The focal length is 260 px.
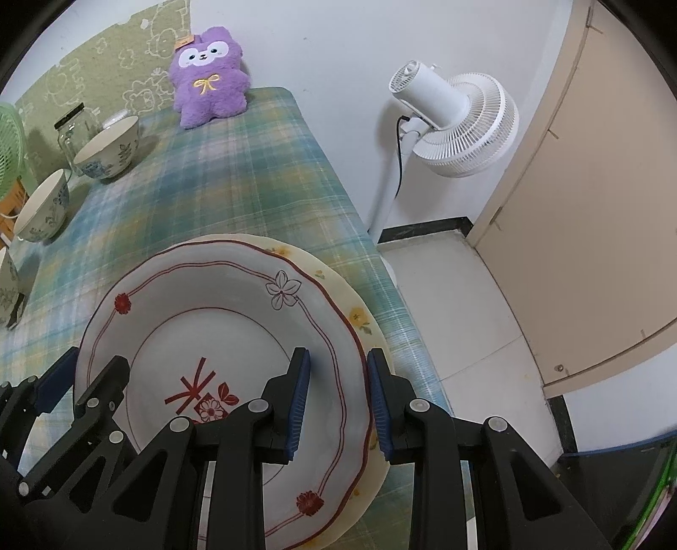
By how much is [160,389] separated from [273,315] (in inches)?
3.51

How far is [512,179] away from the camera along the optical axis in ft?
2.680

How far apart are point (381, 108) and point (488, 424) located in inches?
28.67

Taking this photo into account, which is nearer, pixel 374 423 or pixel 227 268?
pixel 374 423

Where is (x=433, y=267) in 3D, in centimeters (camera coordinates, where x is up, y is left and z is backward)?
(10.4, -43.5, -112.0)

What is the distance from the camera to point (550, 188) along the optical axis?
666mm

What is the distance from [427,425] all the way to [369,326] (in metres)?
0.066

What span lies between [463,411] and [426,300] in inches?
18.87

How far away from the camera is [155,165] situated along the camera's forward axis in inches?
10.92

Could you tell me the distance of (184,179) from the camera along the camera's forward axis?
257 mm

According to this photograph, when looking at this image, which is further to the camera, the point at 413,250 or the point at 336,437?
the point at 413,250

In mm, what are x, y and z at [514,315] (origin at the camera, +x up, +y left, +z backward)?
(-121, -844, -1025)

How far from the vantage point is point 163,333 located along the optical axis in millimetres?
140

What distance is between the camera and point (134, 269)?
0.130 meters

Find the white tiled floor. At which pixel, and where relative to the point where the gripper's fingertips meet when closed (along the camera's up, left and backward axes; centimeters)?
(457,313), offset (-6.3, -51.1, -89.1)

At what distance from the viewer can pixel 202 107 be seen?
12.03 inches

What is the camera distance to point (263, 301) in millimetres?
149

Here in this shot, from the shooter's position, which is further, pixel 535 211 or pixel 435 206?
pixel 435 206
